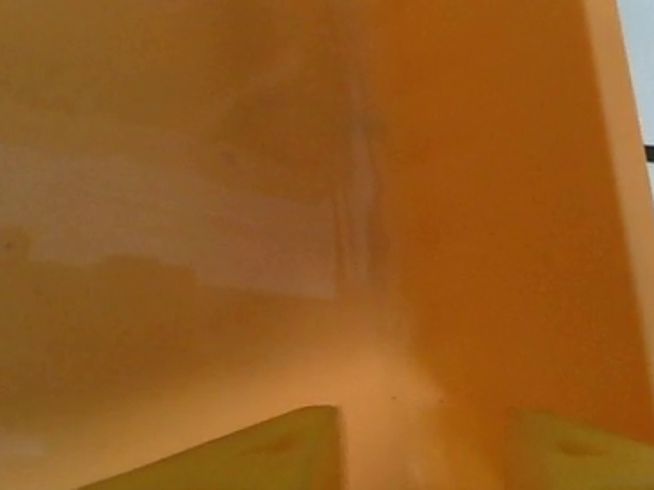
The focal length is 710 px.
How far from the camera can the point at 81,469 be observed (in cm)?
13.4

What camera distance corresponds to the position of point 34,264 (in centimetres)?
13.6

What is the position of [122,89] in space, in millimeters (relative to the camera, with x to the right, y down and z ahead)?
(-39, -30, 139)

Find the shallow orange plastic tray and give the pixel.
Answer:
(453, 111)

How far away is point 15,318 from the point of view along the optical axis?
0.14 meters

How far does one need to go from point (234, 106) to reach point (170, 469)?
82 millimetres

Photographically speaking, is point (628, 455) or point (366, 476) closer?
point (628, 455)

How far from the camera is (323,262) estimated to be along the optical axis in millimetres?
142

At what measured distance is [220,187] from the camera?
0.14 m

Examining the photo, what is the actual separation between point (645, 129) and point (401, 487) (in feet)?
0.30

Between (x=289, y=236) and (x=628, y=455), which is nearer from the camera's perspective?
(x=628, y=455)

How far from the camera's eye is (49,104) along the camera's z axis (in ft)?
0.45

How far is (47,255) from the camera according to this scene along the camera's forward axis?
0.14 m

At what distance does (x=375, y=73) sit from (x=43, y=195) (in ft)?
0.22

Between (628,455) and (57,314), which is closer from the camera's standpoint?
(628,455)

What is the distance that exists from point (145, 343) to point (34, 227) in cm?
2.9

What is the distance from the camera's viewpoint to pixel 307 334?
0.460 feet

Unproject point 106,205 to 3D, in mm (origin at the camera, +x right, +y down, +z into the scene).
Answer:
(-41, -8, 137)
